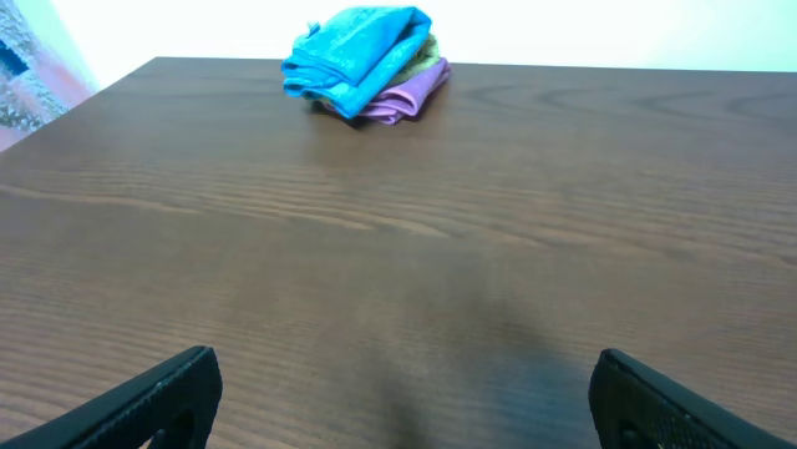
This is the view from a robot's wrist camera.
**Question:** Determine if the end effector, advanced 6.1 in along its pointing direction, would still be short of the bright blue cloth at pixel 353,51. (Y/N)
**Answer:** Y

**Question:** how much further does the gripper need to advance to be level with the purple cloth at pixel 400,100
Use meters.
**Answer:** 0.386 m

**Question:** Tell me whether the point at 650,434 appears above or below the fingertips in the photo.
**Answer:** below

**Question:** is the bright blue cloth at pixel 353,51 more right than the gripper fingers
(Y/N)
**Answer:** N

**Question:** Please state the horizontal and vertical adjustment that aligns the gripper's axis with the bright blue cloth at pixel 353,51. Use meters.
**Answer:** left 0.049 m; up 0.050 m

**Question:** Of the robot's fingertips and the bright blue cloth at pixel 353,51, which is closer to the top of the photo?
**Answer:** the bright blue cloth at pixel 353,51

